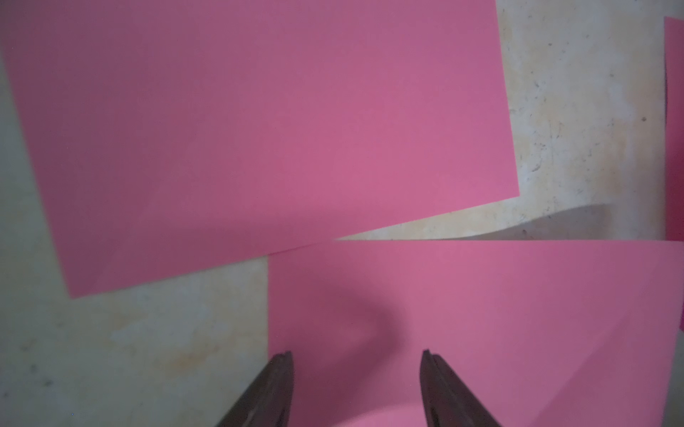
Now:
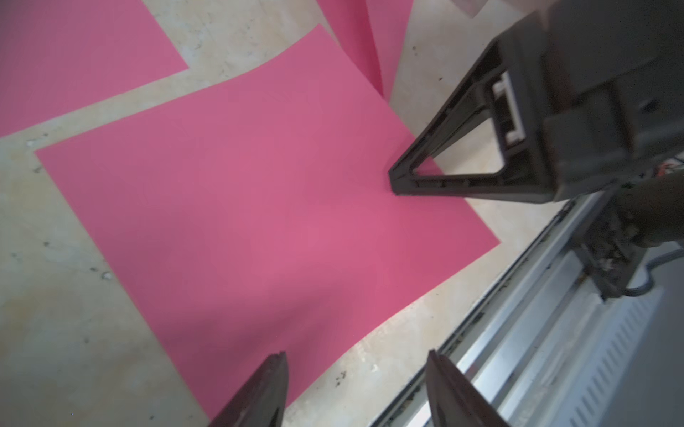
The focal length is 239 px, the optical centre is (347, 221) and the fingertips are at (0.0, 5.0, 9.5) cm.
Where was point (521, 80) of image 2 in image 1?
out of view
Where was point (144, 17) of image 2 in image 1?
[500, 109]
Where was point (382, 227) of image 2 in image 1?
out of view
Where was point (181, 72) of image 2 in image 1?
[510, 199]
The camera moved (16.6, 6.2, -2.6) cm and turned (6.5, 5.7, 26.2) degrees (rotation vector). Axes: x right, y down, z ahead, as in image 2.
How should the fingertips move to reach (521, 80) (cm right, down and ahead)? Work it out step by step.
Match in image 1: out of view, so can't triangulate
Depth ≈ 8.9 cm
Right of the camera ≈ 6.5 cm
Down from the camera ≈ -4.9 cm
Offset = (right, down, depth) - fingertips = (6.5, -4.9, 8.9) - (0.0, 5.0, 9.5) = (6.5, -9.9, -0.6) cm
Between the fingers? no
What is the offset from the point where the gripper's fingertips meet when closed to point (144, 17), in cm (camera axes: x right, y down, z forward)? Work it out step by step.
Match in image 1: (500, 109)
Lens distortion: small
Without the rotation = (500, 109) rotated by (-6.5, -5.7, -26.2) degrees = (410, 99)
Shift in x = 410 - 144 = 266 px
Pixels from centre = 410 - 347 = 63 px
Depth = (focal length × move right - pixels from centre × move ahead) / shift = (239 × 16.6 - 63 × (-2.6)) / 266 = (3967.4 - (-163.8)) / 266 = 4131.2 / 266 = 15.5 cm
Right of the camera ≈ -13.2 cm
Down from the camera ≈ -12.5 cm
Offset = (right, down, depth) - fingertips = (-13.2, -12.5, 15.5) - (0.0, 5.0, 9.5) = (-13.2, -17.5, 6.0) cm
Between the fingers? no
